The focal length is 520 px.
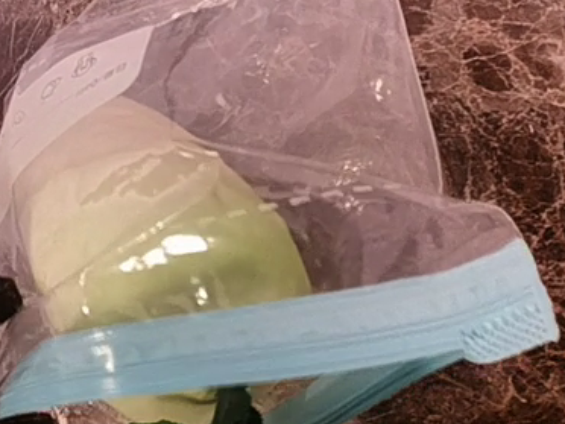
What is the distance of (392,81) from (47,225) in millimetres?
121

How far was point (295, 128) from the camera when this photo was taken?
0.186 m

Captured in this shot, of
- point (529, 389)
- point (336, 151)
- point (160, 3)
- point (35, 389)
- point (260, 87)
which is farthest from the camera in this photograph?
point (160, 3)

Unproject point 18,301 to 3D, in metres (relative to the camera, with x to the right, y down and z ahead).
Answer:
(-0.057, 0.019, 0.102)

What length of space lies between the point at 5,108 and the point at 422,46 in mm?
278

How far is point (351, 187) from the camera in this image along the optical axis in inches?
6.66

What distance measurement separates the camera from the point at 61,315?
0.095 meters

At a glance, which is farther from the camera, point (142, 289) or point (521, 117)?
point (521, 117)

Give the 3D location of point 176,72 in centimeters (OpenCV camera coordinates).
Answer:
(-4.6, -6.3, 22.4)

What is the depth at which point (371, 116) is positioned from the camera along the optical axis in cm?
17.3

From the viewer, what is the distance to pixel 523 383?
0.438 feet

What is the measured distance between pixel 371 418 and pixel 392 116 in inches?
3.83

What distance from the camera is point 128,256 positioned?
9.5 cm

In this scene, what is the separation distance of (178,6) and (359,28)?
0.098 m

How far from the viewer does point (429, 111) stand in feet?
0.543

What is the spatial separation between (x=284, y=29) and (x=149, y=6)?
0.294 feet

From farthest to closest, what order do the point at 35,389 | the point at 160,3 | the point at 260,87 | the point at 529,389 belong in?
1. the point at 160,3
2. the point at 260,87
3. the point at 529,389
4. the point at 35,389

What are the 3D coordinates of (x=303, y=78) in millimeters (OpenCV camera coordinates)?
(8, -49, 190)

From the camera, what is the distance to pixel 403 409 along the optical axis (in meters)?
0.149

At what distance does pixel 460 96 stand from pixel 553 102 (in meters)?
0.031

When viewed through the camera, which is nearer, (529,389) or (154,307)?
(154,307)

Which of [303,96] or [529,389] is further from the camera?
[303,96]

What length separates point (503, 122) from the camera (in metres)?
0.152
